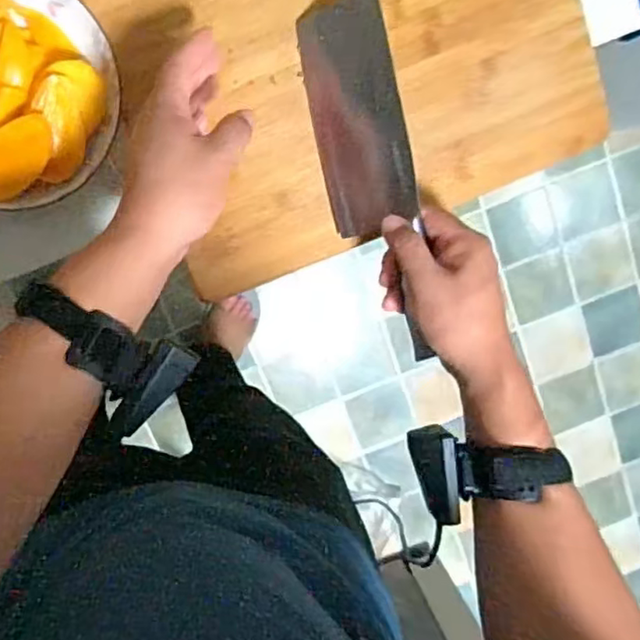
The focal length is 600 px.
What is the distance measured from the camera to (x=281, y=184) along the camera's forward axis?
0.51m

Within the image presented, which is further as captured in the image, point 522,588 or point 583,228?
point 583,228

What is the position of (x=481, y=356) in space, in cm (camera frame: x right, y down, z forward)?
(11.2, 2.6, 44.8)

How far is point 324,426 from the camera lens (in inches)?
57.36

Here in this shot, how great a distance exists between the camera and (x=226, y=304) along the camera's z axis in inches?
51.58

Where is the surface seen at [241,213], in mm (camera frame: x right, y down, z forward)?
(-68, -90, 501)

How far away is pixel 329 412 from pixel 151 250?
112.4 centimetres

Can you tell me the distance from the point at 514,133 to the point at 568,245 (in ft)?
3.36

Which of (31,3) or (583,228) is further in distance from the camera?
(583,228)

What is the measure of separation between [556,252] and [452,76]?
1047 mm

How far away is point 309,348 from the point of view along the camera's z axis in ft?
4.69

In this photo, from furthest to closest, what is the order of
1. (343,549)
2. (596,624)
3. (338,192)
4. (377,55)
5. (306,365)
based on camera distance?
1. (306,365)
2. (343,549)
3. (338,192)
4. (377,55)
5. (596,624)

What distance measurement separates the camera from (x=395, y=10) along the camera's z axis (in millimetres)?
497

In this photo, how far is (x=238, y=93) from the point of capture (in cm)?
48.6

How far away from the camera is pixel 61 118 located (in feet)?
1.45

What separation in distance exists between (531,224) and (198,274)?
3.649 feet

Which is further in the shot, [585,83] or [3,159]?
[585,83]

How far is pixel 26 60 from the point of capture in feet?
1.42

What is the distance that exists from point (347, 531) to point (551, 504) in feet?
0.79

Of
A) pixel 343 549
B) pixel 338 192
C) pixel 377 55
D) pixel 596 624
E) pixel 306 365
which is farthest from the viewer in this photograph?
pixel 306 365

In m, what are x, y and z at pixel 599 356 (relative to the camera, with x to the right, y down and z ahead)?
(0.652, 0.088, 1.524)

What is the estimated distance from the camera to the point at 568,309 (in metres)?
1.50

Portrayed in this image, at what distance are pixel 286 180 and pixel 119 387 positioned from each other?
236 millimetres
